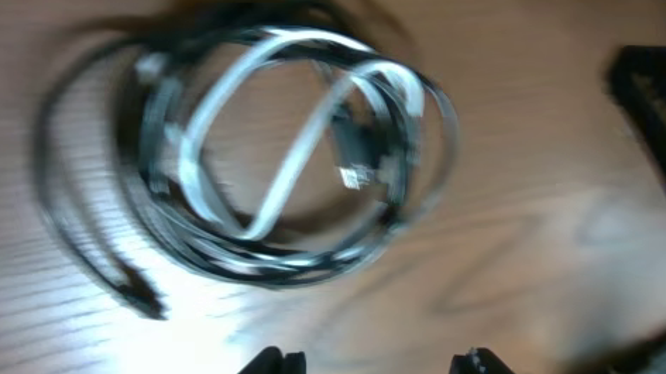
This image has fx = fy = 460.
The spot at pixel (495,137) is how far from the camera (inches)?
Around 11.0 inches
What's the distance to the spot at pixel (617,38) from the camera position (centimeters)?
Around 29.7 centimeters
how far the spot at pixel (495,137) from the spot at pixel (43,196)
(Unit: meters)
Around 0.236 meters
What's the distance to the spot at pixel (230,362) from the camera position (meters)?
Around 0.254 meters
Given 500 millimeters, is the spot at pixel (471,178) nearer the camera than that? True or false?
True
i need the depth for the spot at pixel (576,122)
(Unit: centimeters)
Around 30.6 centimeters
